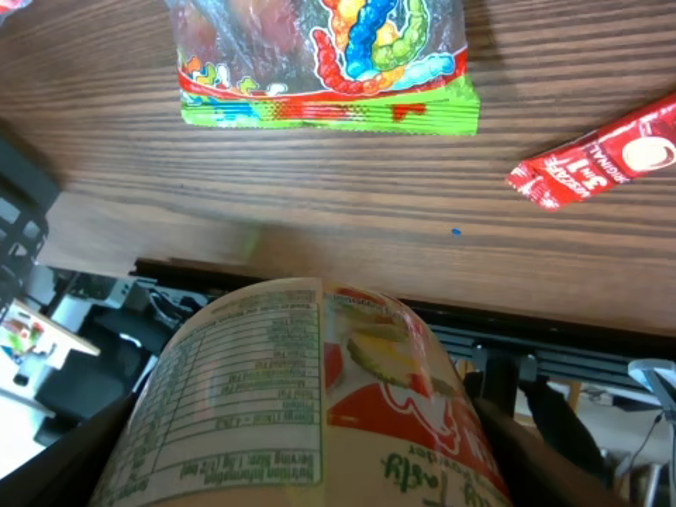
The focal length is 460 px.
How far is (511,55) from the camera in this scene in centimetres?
17.9

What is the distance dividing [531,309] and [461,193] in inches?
4.96

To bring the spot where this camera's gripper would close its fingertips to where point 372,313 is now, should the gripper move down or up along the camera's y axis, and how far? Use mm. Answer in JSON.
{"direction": "up", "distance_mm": 23}

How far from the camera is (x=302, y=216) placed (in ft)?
1.056

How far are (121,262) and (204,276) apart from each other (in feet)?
0.482

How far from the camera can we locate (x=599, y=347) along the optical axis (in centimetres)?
33.0

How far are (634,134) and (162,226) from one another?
0.357m

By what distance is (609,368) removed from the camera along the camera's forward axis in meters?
0.338

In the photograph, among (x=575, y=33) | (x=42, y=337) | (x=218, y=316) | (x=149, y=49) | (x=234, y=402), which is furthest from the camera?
(x=42, y=337)

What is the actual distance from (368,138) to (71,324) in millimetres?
2216

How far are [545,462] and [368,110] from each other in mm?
147

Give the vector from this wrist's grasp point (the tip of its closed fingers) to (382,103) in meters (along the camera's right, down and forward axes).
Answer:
(0.025, -0.093, 0.085)

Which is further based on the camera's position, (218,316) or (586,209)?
(586,209)

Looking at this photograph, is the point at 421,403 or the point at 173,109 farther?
the point at 173,109

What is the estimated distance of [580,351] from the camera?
333 millimetres

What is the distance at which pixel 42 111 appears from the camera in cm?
31.3

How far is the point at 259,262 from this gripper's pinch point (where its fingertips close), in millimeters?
321

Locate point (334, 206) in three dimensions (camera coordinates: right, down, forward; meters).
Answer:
(-0.003, -0.031, 0.300)

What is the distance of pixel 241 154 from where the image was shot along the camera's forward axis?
0.284 m

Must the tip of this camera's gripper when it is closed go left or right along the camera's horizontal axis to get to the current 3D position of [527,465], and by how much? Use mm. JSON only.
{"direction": "right", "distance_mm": 36}

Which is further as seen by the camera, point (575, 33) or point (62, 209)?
point (62, 209)

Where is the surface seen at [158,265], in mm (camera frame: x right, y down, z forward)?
(-200, 13, 494)

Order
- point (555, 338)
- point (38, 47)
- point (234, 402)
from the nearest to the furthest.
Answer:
point (234, 402) < point (38, 47) < point (555, 338)

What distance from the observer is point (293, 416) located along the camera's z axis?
0.063m

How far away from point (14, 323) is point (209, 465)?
6.897ft

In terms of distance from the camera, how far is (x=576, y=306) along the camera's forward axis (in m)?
0.309

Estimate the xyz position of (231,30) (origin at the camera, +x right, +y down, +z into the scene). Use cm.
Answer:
(-4.0, -8.4, 16.9)
